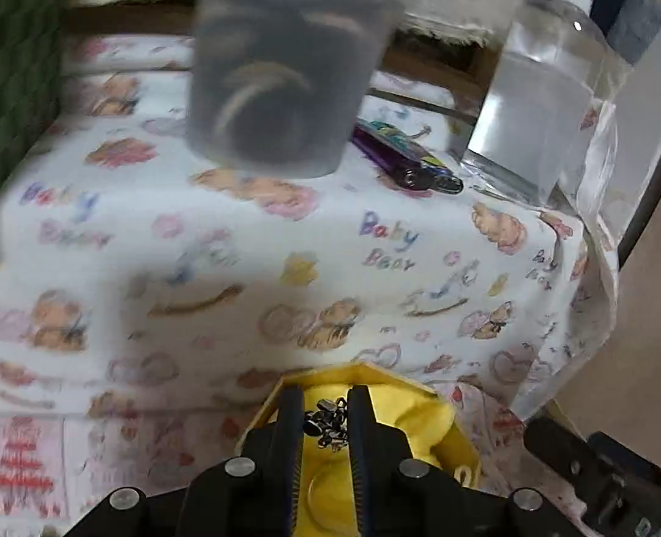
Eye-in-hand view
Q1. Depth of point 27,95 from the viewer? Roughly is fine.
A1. 11 cm

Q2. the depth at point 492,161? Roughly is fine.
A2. 24 cm

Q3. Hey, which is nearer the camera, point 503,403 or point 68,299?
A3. point 68,299

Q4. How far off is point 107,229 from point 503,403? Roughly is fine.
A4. 31 cm

